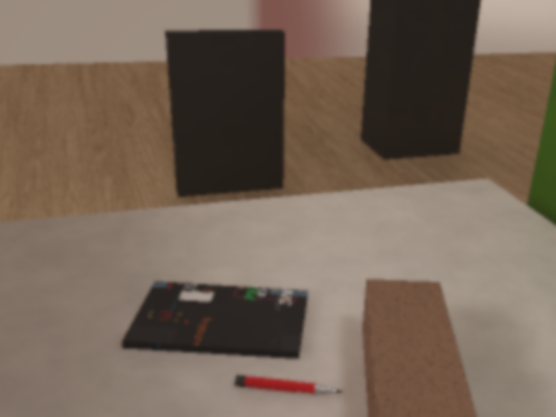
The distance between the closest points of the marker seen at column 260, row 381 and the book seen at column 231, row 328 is 4 cm.
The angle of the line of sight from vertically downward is 66 degrees.
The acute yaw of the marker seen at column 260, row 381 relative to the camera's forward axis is 80 degrees.
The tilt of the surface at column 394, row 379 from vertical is 90 degrees.
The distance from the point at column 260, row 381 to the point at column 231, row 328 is 10 cm.
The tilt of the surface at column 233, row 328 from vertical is 90 degrees.
